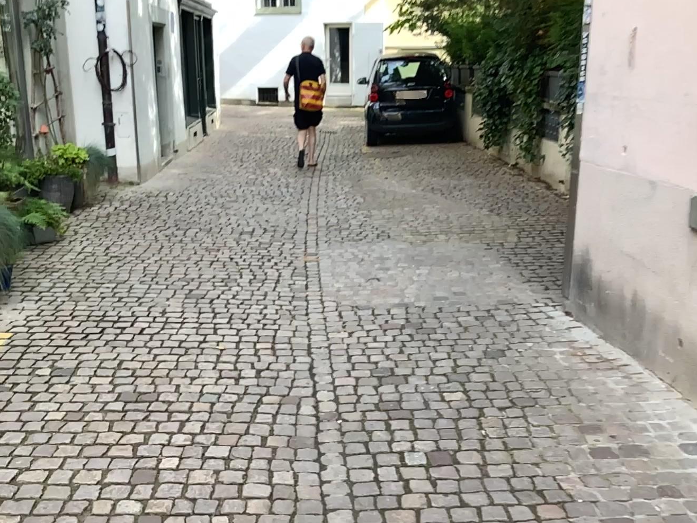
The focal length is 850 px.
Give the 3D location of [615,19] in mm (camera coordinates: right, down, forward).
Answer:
(1321, -1200, 4259)

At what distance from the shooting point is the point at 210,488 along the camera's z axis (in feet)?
9.62

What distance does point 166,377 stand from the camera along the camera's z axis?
3941 millimetres

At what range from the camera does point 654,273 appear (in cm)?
391

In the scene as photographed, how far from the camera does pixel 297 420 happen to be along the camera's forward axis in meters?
3.52

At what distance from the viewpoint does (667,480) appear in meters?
2.99

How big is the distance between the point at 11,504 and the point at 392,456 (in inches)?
53.8

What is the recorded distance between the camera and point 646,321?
4008 mm

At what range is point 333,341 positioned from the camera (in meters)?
4.52

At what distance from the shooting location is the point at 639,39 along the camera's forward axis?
13.2 ft

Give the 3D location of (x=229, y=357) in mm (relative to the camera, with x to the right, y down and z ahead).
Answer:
(-597, 481, 4226)

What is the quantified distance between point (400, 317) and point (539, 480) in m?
2.02

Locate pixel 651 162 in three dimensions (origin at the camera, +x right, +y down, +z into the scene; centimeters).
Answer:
(138, -45, 392)

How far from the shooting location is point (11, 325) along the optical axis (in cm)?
465
